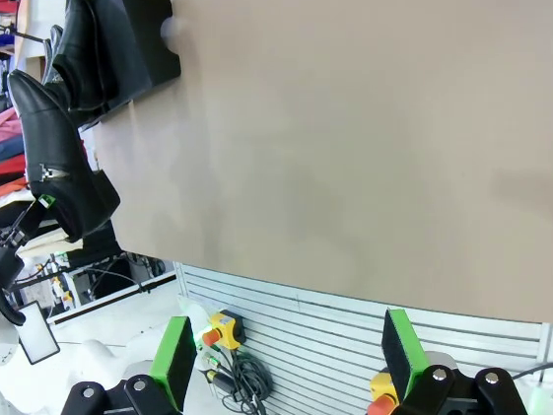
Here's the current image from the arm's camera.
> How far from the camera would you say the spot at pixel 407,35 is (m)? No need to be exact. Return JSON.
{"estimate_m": 0.31}
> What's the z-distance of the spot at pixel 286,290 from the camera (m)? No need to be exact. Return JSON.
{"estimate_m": 0.74}
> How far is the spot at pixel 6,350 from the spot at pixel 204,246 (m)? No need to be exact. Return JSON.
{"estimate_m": 0.41}
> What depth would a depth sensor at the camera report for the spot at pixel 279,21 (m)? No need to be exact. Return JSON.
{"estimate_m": 0.42}
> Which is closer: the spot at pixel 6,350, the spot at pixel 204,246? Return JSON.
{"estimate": "spot at pixel 6,350"}
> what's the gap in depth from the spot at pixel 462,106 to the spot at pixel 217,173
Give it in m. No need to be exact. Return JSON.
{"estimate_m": 0.29}
